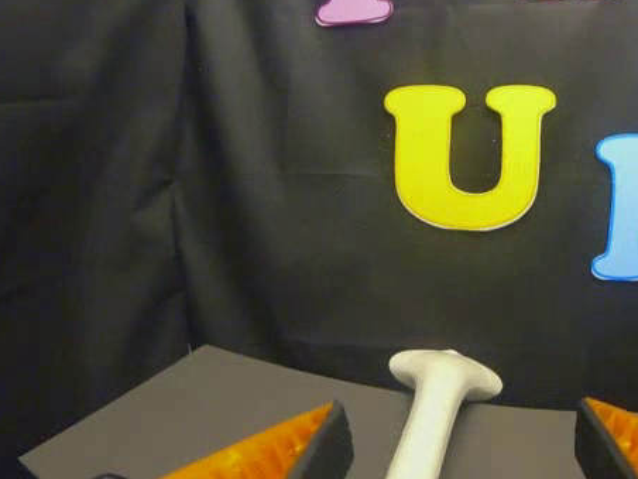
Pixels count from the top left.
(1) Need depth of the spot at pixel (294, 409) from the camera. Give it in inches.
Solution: 17 in
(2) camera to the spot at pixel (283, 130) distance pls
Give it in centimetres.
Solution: 92 cm
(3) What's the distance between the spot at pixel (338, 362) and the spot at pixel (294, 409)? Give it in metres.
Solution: 0.53 m
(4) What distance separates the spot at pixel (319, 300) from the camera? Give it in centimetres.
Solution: 94 cm
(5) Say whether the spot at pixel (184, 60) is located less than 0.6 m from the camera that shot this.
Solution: no
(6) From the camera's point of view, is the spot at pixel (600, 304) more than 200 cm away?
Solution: no
